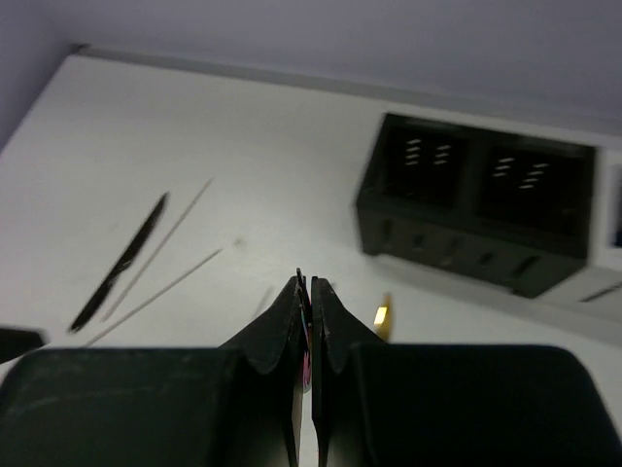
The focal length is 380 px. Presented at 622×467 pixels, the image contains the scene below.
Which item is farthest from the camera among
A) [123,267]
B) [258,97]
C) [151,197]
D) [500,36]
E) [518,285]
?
[258,97]

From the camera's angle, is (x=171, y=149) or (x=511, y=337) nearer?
(x=511, y=337)

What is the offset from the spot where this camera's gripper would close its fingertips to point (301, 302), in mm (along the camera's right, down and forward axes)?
(-2, 0, -36)

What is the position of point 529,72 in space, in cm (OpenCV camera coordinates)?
(27.1, -19.5, 46.3)

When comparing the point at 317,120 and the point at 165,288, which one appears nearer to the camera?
the point at 165,288

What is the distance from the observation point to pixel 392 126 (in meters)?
0.366

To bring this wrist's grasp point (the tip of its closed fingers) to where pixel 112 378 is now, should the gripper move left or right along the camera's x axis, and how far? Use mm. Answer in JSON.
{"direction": "left", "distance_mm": 17}

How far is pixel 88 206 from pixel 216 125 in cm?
22.2

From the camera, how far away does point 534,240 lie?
0.301 m

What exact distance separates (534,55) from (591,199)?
22.9 cm

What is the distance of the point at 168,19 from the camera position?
23.45 inches

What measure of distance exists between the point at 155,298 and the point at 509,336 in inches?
16.23

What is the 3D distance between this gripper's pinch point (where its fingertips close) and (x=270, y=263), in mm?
329

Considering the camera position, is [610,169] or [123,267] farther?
[123,267]

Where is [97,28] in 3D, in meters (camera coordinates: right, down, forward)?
(-0.377, -0.364, 0.679)

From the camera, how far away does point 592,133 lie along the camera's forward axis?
0.471 meters

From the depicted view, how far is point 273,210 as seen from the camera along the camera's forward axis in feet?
1.650

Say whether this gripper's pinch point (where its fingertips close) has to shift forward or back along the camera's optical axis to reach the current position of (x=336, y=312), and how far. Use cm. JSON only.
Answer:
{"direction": "back", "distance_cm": 4.6}

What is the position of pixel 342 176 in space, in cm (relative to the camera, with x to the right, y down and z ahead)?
(4.6, -7.3, 50.5)

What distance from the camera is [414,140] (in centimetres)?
37.9

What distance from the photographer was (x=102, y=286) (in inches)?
19.70

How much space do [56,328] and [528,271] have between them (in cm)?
55.1

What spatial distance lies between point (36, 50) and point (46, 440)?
2.882 feet

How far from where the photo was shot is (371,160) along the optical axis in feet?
1.170

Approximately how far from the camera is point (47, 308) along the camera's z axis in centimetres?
50.5

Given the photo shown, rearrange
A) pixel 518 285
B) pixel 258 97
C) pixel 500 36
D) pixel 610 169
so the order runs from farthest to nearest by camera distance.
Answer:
pixel 258 97
pixel 500 36
pixel 518 285
pixel 610 169

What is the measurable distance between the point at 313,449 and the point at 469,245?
303 millimetres
